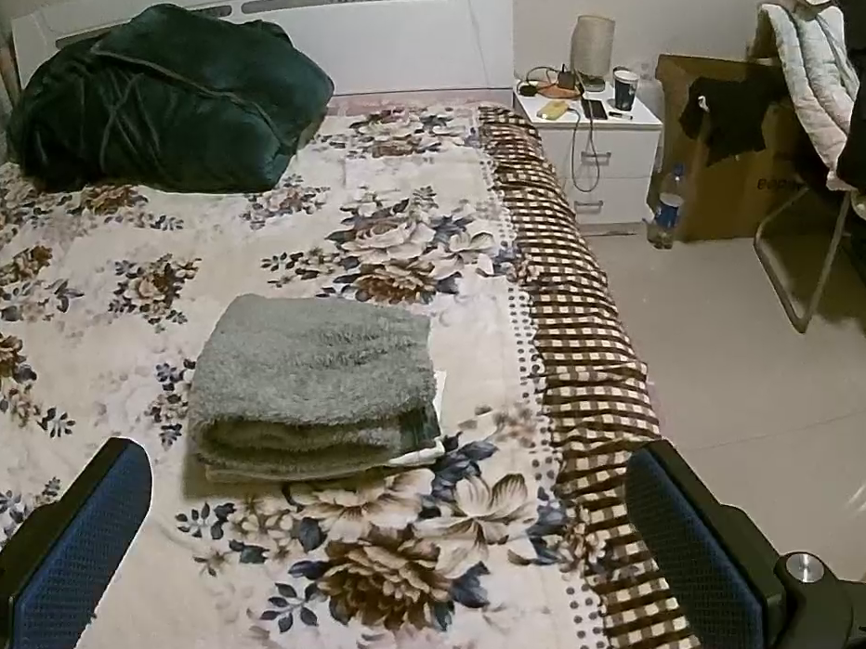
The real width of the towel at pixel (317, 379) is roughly 304 mm.
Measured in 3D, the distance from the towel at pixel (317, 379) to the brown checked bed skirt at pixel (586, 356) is 446 mm.
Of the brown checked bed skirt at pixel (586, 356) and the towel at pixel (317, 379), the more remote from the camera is the brown checked bed skirt.
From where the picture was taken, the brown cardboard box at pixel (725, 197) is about 1787 mm away.
